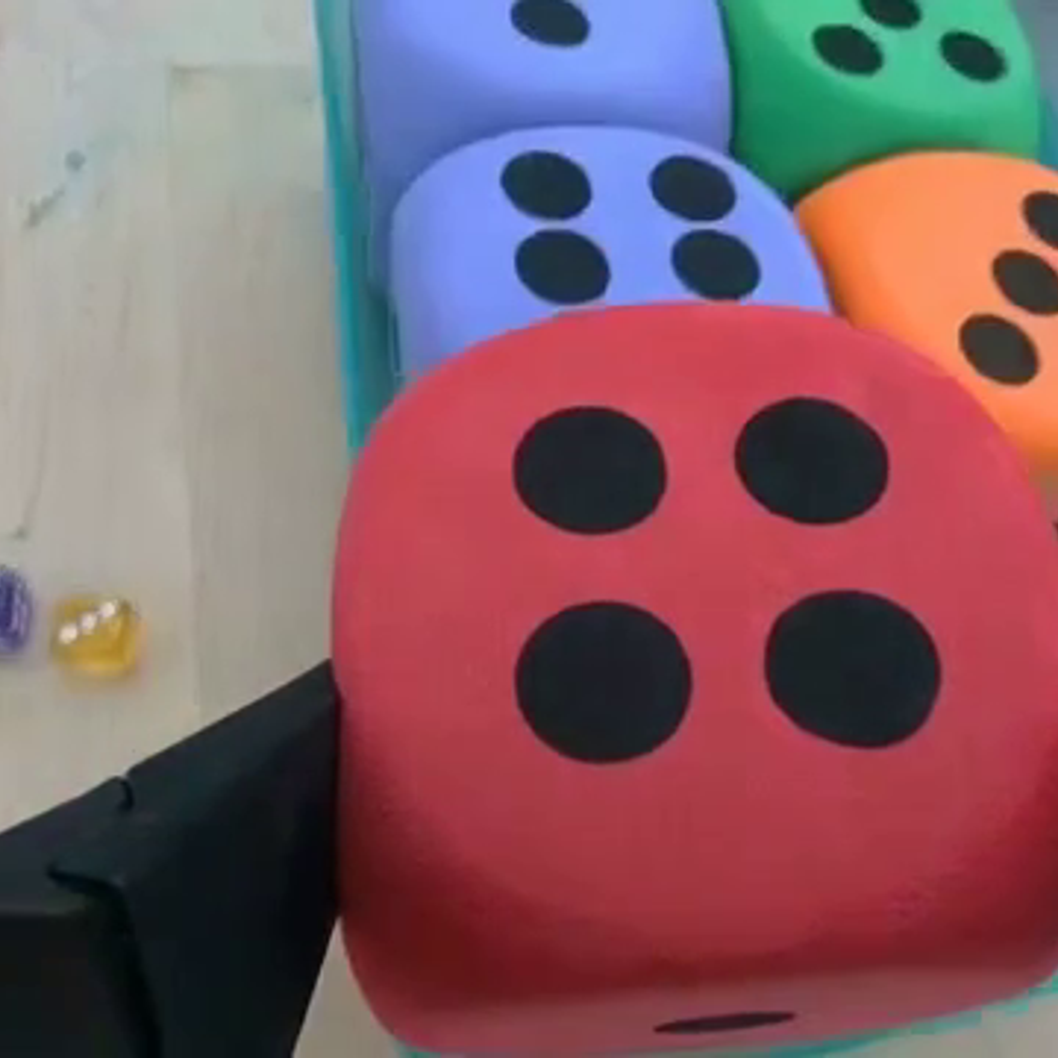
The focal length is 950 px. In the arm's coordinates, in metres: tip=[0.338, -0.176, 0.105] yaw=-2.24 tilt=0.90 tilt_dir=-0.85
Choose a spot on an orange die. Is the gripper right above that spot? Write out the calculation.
Orange die: pixel (1018, 280)
Going straight down, the gripper lands at: (706, 699)
Error right in the image ≈ 0.075 m
Error up in the image ≈ 0.100 m
Image right, in the arm's axes = (cos(yaw), sin(yaw)) = (cos(-2.24), sin(-2.24)) = (-0.620, -0.784)
Image up, in the arm's axes = (-sin(yaw), cos(yaw)) = (0.784, -0.620)
Move = error right × image right + error up × image up = 0.075 × (-0.620, -0.784) + 0.100 × (0.784, -0.620) = (0.032, -0.121) m
New position = tip + move = (0.338, -0.176) + (0.032, -0.121) = (0.370, -0.297) m
Length of the move = √(0.032² + (-0.121)²) = 0.125 m
Lined up (within 0.02 m)? 0.125 ≥ 0.02, so no
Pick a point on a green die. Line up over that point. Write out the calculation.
Green die: pixel (871, 72)
Going straight down, the gripper lands at: (706, 699)
Error right in the image ≈ 0.049 m
Error up in the image ≈ 0.151 m
Image right, in the arm's axes = (cos(yaw), sin(yaw)) = (cos(-2.24), sin(-2.24)) = (-0.620, -0.784)
Image up, in the arm's axes = (-sin(yaw), cos(yaw)) = (0.784, -0.620)
Move = error right × image right + error up × image up = 0.049 × (-0.620, -0.784) + 0.151 × (0.784, -0.620) = (0.088, -0.132) m
New position = tip + move = (0.338, -0.176) + (0.088, -0.132) = (0.426, -0.308) m
Length of the move = √(0.088² + (-0.132)²) = 0.159 m
Lined up before moving (within 0.02 m)? 0.159 ≥ 0.02, so no
